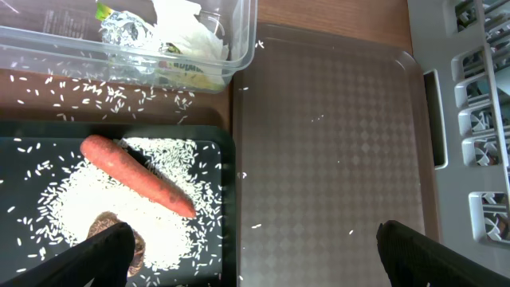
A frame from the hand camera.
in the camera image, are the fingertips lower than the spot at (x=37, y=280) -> No
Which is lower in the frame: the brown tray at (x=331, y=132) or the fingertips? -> The fingertips
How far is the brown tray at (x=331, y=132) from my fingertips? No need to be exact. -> About 28cm
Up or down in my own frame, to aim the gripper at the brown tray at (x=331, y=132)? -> Down
